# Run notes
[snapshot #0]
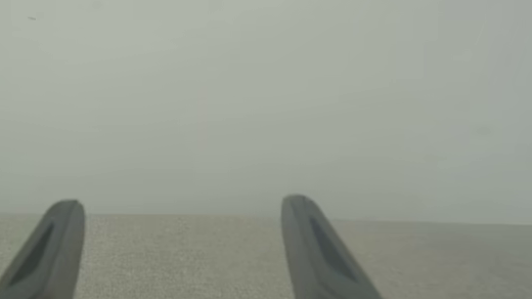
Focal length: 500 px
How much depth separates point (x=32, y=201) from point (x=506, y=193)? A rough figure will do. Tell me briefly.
21 centimetres more distance.
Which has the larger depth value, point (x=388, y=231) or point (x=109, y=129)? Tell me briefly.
That would be point (x=109, y=129).
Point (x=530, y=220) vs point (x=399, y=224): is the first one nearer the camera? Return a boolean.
false
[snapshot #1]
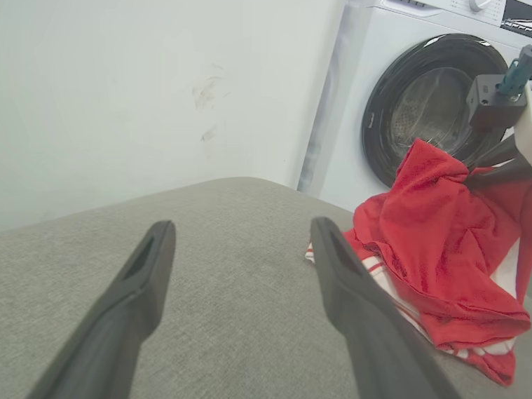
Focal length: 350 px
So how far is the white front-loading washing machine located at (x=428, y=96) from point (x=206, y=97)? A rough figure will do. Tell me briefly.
It comes to 73 centimetres.
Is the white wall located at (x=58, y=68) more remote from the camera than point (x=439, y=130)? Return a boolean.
false
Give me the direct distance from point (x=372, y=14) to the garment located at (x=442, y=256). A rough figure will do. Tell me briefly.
About 85 centimetres, straight-line.
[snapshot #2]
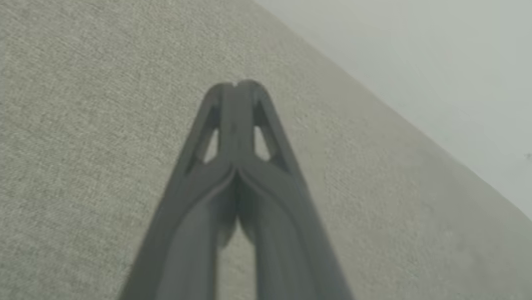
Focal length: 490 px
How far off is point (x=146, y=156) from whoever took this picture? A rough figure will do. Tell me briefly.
Close to 24 centimetres.
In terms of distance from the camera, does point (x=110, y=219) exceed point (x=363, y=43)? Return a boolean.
false
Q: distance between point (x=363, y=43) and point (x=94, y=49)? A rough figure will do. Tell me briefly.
approx 52 centimetres
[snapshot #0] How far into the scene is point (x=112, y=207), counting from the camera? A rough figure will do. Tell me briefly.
It's roughly 68 centimetres from the lens.
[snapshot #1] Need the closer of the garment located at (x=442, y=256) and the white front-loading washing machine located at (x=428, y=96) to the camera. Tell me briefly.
I'd say the garment.
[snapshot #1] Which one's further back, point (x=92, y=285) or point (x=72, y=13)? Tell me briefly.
Farther: point (x=72, y=13)
